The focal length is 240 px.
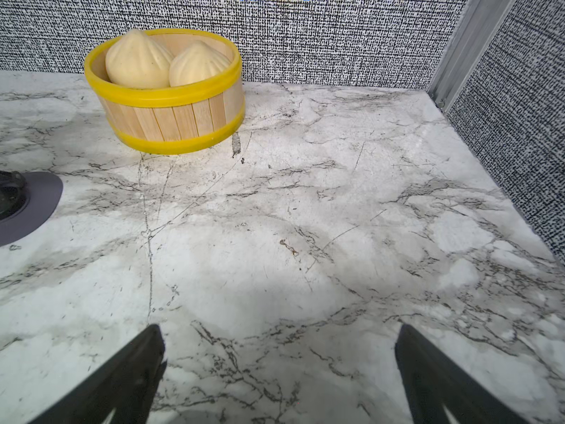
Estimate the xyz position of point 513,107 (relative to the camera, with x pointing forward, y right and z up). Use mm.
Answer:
(308, 304, 128)

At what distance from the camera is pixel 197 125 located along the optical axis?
0.249 metres

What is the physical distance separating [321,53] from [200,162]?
10.92 inches

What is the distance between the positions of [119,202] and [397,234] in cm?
25.6

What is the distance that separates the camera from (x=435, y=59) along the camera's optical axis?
39.1cm

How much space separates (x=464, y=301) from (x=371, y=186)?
0.119 m

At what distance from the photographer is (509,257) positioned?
204 millimetres

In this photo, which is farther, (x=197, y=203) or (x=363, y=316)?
(x=197, y=203)

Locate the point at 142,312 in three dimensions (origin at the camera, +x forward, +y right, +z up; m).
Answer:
(0.165, -0.097, -0.064)

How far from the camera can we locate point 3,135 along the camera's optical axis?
0.271 meters

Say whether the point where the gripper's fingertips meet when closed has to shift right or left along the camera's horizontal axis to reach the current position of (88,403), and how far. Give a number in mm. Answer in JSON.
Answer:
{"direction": "left", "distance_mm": 50}

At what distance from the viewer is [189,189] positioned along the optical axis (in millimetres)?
234

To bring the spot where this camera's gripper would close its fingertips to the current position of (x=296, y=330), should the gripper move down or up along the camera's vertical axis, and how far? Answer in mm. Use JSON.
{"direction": "down", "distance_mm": 27}

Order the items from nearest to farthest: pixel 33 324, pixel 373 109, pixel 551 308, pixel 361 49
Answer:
pixel 33 324, pixel 551 308, pixel 373 109, pixel 361 49

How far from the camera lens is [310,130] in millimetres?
301

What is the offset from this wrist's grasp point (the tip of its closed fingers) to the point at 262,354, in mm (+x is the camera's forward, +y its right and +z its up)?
(57, -13, -36)

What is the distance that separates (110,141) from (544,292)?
43.4 cm

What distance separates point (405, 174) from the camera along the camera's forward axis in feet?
0.857

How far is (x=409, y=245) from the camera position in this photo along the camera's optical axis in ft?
0.679

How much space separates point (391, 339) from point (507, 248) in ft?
0.465

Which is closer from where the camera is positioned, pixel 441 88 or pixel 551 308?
pixel 551 308

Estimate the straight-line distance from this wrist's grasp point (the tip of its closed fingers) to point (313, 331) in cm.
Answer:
7.4

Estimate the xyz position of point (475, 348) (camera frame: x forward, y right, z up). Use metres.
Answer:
(0.161, 0.129, -0.085)

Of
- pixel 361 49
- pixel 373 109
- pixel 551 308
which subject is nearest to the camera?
pixel 551 308

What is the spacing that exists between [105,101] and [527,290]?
404 millimetres

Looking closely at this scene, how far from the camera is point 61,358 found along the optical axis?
0.147m

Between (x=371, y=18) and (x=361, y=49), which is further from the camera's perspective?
(x=361, y=49)
